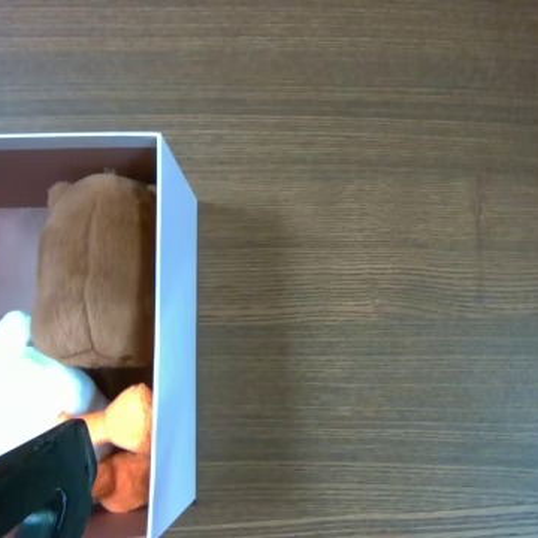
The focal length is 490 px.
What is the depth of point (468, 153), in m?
0.355
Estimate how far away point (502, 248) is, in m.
0.339
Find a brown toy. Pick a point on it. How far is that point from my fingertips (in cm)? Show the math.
Where the fingertips would meet: at (336, 445), depth ~ 9.5 cm
Brown toy: at (91, 329), depth ~ 23.9 cm
Ahead = object depth - fingertip depth = 23.9 - 9.5 = 14.4 cm
Right of the fingertips ~ -12.1 cm
Down from the fingertips ~ -0.4 cm
Straight-line distance = sqrt(ahead**2 + right**2 + down**2) = sqrt(14.4**2 + (-12.1)**2 + (-0.4)**2) = 18.8 cm
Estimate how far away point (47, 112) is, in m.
0.339
